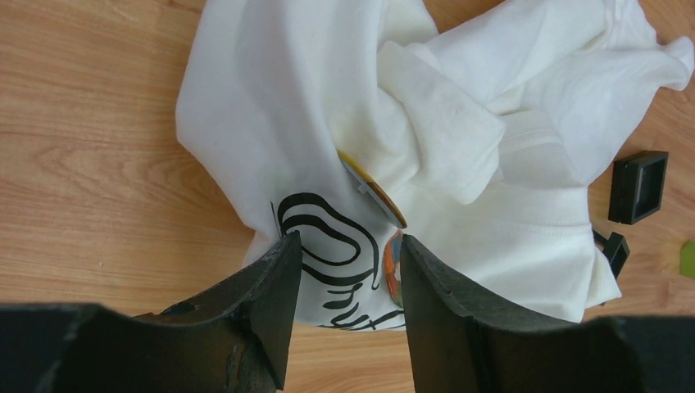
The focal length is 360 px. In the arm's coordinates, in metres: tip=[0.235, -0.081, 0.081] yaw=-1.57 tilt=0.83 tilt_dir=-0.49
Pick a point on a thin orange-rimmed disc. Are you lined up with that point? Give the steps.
Thin orange-rimmed disc: at (370, 188)
Going straight down, the gripper lands at: (350, 241)
Error right in the image ≈ 0.006 m
Error up in the image ≈ 0.022 m
Image right, in the arm's axes = (cos(yaw), sin(yaw)) = (cos(-1.57), sin(-1.57)) = (0.001, -1.000)
Image up, in the arm's axes = (-sin(yaw), cos(yaw)) = (1.000, 0.001)
Move = error right * image right + error up * image up = 0.006 * (0.001, -1.000) + 0.022 * (1.000, 0.001) = (0.022, -0.006) m
Target = tip + move = (0.235, -0.081) + (0.022, -0.006) = (0.257, -0.087) m
Length of the move = sqrt(0.022^2 + (-0.006)^2) = 0.023 m
Lined up (within 0.02 m)? 0.023 >= 0.02, so no
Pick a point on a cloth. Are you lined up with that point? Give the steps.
Cloth: at (483, 114)
Going straight down, the gripper lands at: (350, 241)
Error right in the image ≈ 0.069 m
Error up in the image ≈ 0.055 m
Image right, in the arm's axes = (cos(yaw), sin(yaw)) = (cos(-1.57), sin(-1.57)) = (0.001, -1.000)
Image up, in the arm's axes = (-sin(yaw), cos(yaw)) = (1.000, 0.001)
Move = error right * image right + error up * image up = 0.069 * (0.001, -1.000) + 0.055 * (1.000, 0.001) = (0.055, -0.069) m
Target = tip + move = (0.235, -0.081) + (0.055, -0.069) = (0.290, -0.150) m
Length of the move = sqrt(0.055^2 + (-0.069)^2) = 0.088 m
Lined up (within 0.02 m)? 0.088 >= 0.02, so no
